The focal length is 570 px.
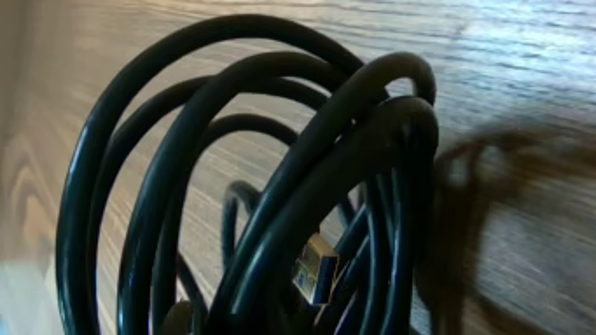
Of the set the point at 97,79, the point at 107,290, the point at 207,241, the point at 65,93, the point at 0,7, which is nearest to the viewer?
the point at 207,241

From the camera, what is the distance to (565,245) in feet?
0.47

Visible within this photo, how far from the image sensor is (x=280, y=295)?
92mm

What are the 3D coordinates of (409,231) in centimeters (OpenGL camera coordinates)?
(2.8, -1.6, -14.9)

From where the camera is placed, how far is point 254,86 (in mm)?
133

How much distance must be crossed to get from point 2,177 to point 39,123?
0.21 meters

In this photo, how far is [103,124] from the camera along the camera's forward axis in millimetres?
112

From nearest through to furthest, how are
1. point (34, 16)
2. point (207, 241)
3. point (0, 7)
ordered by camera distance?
point (207, 241)
point (34, 16)
point (0, 7)

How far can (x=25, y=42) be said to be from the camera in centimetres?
68.8

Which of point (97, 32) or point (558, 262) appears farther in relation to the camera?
point (97, 32)

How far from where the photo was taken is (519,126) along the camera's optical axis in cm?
15.2

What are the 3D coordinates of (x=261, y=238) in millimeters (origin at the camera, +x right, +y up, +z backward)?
(-6, -11, -93)

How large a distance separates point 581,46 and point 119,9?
34.1 centimetres

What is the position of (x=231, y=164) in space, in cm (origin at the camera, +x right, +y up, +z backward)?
(-3.2, 0.1, -26.3)

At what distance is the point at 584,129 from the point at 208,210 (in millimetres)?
179

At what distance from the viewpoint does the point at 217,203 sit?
272mm

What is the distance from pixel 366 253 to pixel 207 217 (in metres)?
0.14

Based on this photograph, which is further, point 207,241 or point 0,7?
point 0,7

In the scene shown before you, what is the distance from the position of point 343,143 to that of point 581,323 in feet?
0.25

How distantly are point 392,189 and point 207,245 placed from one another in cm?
15.1

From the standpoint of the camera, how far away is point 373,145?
0.11m

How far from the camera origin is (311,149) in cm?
10.1

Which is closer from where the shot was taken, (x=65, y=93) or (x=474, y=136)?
(x=474, y=136)
